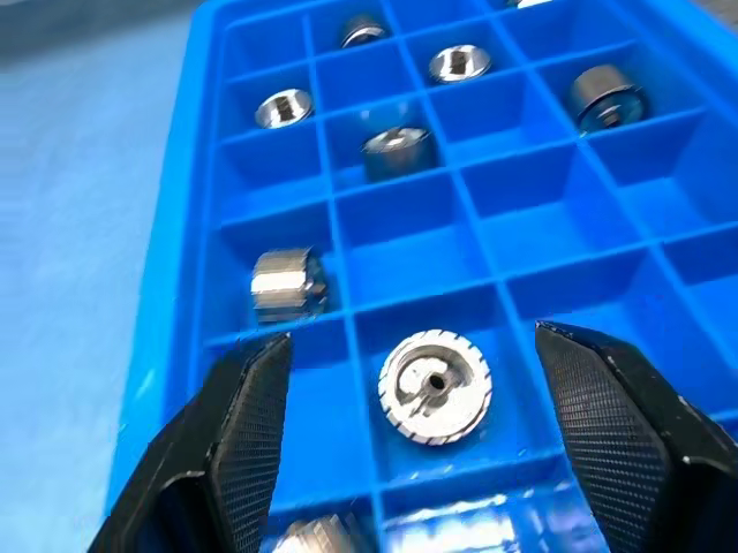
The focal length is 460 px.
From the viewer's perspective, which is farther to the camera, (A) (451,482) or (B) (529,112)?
(B) (529,112)

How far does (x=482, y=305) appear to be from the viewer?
162mm

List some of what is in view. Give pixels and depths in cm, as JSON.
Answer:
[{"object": "roller", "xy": [435, 385], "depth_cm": 15.1}]

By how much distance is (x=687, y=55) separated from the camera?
7.06 inches

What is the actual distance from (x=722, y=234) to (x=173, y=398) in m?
0.181

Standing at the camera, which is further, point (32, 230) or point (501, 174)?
point (32, 230)

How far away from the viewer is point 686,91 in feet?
0.597

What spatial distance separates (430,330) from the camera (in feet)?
0.549

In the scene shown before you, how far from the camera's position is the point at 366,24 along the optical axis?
26.4cm

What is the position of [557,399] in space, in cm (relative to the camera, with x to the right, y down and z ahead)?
(4.0, 2.6, 9.8)

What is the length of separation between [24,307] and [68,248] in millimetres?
39

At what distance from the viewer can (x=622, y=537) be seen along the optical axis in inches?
2.86

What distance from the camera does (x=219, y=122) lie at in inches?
8.93

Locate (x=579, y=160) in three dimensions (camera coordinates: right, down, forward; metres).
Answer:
(0.084, -0.048, 0.181)

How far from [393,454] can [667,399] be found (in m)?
0.103

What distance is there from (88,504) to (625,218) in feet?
0.738

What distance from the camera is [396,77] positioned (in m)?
0.257

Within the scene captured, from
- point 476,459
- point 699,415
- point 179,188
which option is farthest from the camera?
point 179,188
